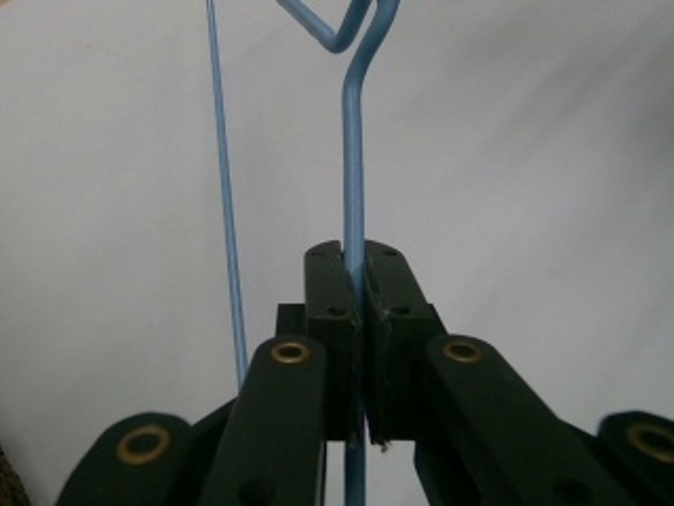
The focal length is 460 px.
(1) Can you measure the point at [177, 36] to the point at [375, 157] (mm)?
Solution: 173
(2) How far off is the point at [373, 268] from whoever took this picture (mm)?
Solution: 93
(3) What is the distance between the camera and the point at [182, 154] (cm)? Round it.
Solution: 26
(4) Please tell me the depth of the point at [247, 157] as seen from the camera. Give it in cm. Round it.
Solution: 26
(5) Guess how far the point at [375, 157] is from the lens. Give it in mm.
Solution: 262
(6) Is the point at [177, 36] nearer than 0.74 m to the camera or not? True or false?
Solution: True
